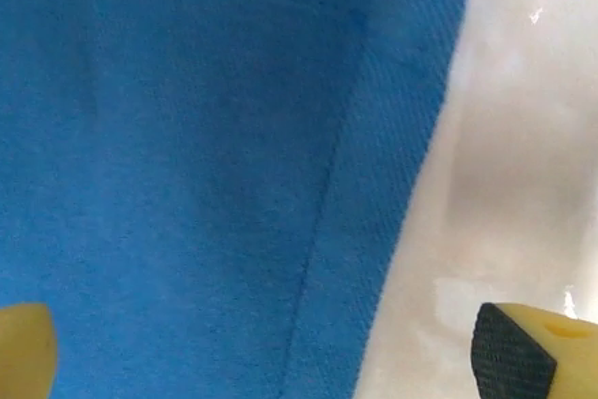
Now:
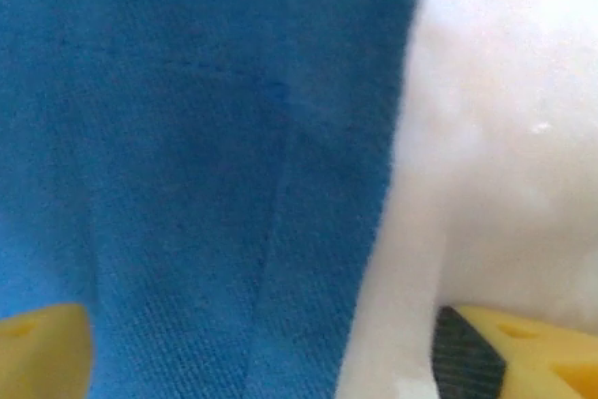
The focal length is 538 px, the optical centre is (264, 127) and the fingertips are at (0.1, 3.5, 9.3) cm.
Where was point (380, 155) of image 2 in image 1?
[440, 73]
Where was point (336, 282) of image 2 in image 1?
[392, 185]
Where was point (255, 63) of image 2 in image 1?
out of view
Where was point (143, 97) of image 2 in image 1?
[235, 23]
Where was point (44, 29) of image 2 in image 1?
out of view
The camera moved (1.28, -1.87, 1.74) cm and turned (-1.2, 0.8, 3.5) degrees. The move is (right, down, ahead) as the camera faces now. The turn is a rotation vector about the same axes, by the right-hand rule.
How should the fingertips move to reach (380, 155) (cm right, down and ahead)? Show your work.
In image 1: (440, 73)
Lens distortion: small
With the camera's turn undone = (440, 73) rotated by (1.2, -0.8, -3.5) degrees = (428, 51)
Parallax in y = 51 - 155 = -104 px
Pixels from centre = 51 - 127 = -76 px
Depth = (focal length × move down - pixels from centre × move ahead) / parallax = (538 × (-1.87) - (-76) × 1.74) / (-104) = (-1006.06 - (-132.24)) / (-104) = -873.82 / (-104) = 8.4 cm
Right of the camera = (x - centre x) × depth / focal length = (380 - 264) × 8.4 / 538 = 1.8 cm
Down from the camera = (y - centre y) × depth / focal length = (155 - 127) × 8.4 / 538 = 0.4 cm
From the fingertips = (right, down, depth) - fingertips = (1.8, 0.4, 8.4) - (0.1, 3.5, 9.3) = (1.7, -3.1, -0.9) cm
Between the fingers? no
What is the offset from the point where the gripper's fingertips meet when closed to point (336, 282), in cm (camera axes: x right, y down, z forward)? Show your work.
In image 1: (392, 185)
Lens distortion: small
With the camera's turn undone = (392, 185) rotated by (1.2, -0.8, -3.5) degrees = (387, 166)
Parallax in y = 166 - 282 = -116 px
Pixels from centre = 166 - 127 = 39 px
Depth = (focal length × move down - pixels from centre × move ahead) / parallax = (538 × (-1.87) - 39 × 1.74) / (-116) = (-1006.06 - 67.86) / (-116) = -1073.92 / (-116) = 9.3 cm
Right of the camera = (x - centre x) × depth / focal length = (336 - 264) × 9.3 / 538 = 1.2 cm
Down from the camera = (y - centre y) × depth / focal length = (282 - 127) × 9.3 / 538 = 2.7 cm
From the fingertips = (right, down, depth) - fingertips = (1.2, 2.7, 9.3) - (0.1, 3.5, 9.3) = (1.1, -0.8, 0.0) cm
Between the fingers? yes
